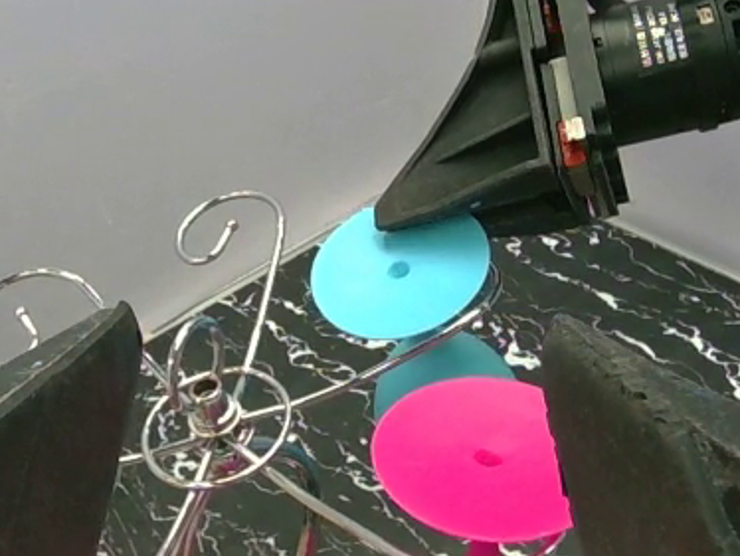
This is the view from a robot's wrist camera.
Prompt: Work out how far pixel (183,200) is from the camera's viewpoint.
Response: 32 inches.

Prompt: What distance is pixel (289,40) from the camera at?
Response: 32 inches.

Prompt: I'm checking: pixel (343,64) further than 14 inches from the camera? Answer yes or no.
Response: Yes.

